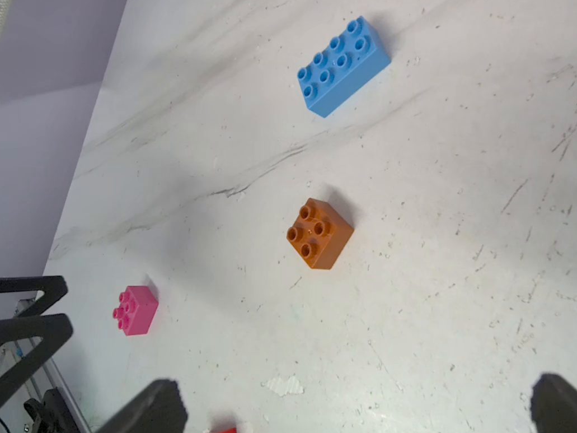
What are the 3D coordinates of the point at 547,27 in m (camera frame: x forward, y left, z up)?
(0.175, -0.138, 0.094)

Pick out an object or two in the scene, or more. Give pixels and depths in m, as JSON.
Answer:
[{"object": "blue rectangle", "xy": [343, 66], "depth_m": 0.243}]

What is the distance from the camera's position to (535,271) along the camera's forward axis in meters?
0.17

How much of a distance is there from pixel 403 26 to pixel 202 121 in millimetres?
229

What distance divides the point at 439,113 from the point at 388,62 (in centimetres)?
5.4

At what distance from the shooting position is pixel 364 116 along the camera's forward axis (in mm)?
254

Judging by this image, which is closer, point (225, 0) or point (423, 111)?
point (423, 111)

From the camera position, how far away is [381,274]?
22.9 cm

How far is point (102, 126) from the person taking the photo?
580 mm

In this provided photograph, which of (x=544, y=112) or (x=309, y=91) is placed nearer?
(x=544, y=112)

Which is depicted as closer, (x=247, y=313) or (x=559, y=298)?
(x=559, y=298)

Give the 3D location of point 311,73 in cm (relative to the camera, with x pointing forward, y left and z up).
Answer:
(26.9, -1.8, 9.7)

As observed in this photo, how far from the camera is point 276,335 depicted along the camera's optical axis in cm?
28.4

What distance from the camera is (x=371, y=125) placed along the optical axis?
248 mm

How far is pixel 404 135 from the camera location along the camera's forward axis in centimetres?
22.9

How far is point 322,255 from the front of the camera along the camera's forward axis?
24.2 cm

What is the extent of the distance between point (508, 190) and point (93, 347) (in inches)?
18.50

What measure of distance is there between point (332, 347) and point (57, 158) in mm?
574
